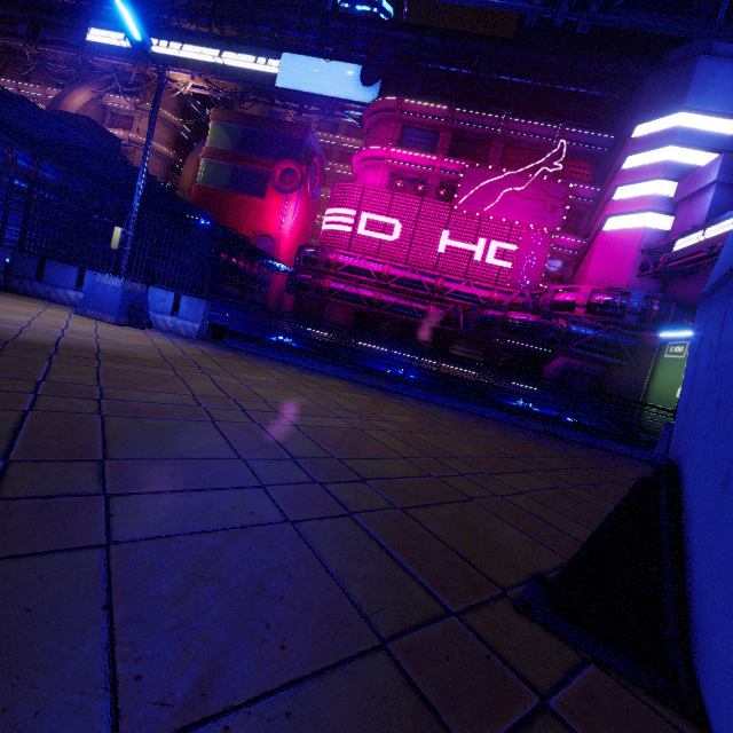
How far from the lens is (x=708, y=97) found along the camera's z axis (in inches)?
1065

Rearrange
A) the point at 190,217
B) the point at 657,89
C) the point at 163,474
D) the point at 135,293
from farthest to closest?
the point at 657,89
the point at 190,217
the point at 135,293
the point at 163,474

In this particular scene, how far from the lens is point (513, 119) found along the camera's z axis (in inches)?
1328

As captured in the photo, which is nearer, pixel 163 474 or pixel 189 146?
pixel 163 474

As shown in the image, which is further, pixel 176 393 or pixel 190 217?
pixel 190 217

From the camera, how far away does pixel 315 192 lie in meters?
47.4

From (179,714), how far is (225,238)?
34.4m

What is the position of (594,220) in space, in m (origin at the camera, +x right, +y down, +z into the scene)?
(20.38, -13.02, 32.69)

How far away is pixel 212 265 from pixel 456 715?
959 cm

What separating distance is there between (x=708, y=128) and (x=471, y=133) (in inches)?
710

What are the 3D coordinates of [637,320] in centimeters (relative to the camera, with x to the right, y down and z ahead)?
(1792, -307, 2425)

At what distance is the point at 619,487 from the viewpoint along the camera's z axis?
512 cm

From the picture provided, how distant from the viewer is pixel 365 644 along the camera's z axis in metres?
1.43

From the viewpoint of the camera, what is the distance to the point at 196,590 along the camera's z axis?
58.1 inches

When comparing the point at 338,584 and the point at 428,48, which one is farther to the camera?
the point at 428,48

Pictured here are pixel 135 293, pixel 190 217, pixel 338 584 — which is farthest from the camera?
pixel 190 217

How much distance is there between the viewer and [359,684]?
1259 millimetres

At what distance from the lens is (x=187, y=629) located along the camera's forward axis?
1.30 metres

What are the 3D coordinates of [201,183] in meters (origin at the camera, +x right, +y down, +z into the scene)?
(-21.34, -23.55, 47.25)

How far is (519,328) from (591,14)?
1915 cm

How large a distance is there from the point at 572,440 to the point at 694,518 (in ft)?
26.1

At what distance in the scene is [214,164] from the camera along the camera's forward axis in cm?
4684

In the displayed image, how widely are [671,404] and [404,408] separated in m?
18.9
